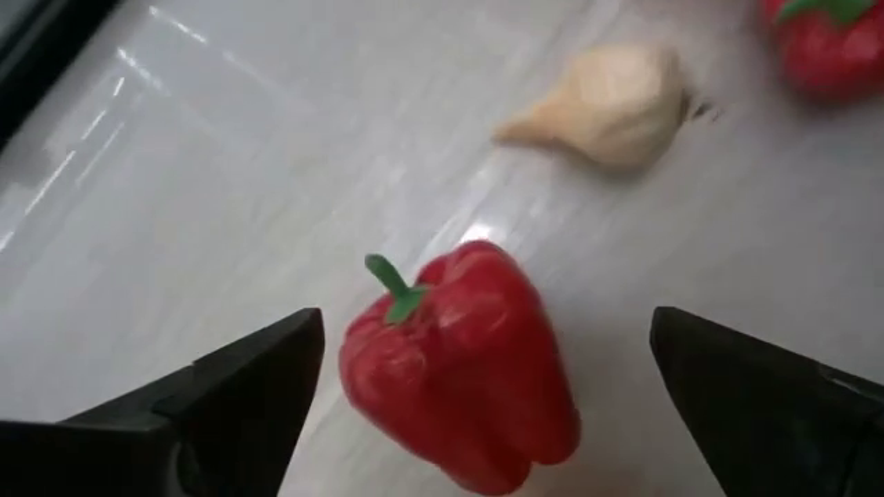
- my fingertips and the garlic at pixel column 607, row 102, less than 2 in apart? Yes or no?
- No.
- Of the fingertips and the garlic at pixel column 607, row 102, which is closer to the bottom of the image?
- The fingertips.
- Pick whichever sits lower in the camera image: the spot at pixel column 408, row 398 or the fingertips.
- The spot at pixel column 408, row 398.
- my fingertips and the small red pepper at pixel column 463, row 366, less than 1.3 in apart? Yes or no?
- Yes.
